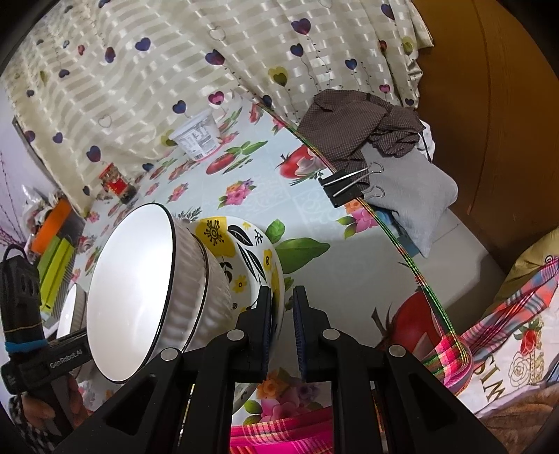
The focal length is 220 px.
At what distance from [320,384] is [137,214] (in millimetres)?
174

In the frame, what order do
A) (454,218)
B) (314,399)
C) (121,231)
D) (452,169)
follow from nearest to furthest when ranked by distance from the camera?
(314,399), (121,231), (452,169), (454,218)

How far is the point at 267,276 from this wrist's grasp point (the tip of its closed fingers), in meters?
0.017

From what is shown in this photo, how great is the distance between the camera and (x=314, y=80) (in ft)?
1.829

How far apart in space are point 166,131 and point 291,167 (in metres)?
0.578

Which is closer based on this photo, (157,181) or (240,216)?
(240,216)

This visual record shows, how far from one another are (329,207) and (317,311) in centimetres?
13.2

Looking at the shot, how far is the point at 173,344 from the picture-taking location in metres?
0.077

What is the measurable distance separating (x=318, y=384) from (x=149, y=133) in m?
0.794

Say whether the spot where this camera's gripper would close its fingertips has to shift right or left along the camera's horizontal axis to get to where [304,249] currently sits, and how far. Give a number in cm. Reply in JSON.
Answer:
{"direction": "right", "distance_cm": 2.2}

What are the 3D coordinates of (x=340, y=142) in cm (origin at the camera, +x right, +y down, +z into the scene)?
(16.8, -26.0, 53.1)

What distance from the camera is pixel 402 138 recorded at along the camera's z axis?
0.475 meters

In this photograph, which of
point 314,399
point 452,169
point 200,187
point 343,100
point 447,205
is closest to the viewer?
point 314,399

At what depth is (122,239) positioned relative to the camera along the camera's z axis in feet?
0.465

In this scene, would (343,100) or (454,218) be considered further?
(454,218)

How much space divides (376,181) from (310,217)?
1.306 feet

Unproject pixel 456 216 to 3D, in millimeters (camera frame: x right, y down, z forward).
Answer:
(884, -104, 798)

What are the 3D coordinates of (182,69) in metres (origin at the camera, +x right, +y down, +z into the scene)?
(-0.298, -0.519, 0.462)

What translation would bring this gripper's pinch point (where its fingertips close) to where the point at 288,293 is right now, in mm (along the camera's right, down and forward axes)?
(6, 8, 38)

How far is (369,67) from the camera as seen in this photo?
21.22 inches

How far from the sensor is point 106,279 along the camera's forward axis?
13.1cm

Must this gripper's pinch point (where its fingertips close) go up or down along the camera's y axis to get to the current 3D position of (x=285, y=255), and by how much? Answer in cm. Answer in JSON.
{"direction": "up", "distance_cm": 2.0}

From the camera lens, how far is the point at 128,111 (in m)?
0.487

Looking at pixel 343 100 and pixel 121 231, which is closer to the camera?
pixel 121 231

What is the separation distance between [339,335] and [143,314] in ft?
0.465

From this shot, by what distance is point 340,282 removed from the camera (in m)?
0.151

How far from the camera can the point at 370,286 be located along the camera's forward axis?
0.132 metres
